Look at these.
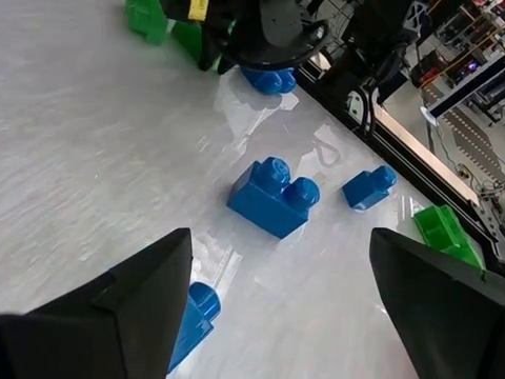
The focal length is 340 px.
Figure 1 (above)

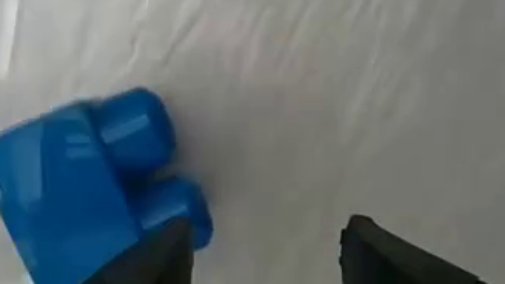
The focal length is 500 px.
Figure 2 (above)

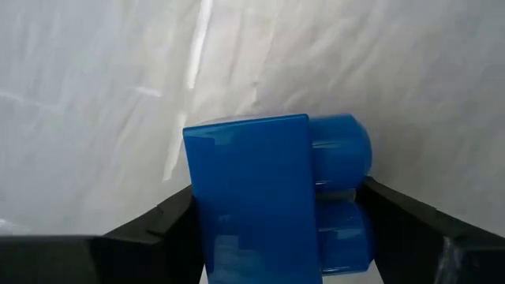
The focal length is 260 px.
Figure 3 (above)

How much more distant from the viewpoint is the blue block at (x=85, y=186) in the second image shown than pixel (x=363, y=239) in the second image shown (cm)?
It's 5.6 centimetres farther away.

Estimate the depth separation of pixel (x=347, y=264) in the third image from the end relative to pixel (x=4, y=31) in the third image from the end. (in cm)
8.5 centimetres farther.

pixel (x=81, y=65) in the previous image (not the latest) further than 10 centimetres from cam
yes

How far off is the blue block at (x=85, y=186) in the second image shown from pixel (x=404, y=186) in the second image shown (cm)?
Around 12.0 centimetres, point to point.

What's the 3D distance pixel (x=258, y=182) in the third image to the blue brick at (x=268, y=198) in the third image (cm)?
They're about 0.6 centimetres apart.

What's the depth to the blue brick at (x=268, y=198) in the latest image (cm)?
8.1 centimetres or so.

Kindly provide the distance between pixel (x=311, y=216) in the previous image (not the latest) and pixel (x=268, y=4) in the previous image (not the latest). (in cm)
I'd say 8.1 centimetres.

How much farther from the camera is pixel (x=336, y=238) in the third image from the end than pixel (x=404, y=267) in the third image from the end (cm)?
My estimate is 28.5 centimetres.

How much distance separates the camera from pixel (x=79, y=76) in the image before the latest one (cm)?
It's about 17.4 centimetres away.

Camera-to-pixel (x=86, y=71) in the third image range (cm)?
11.2 centimetres.

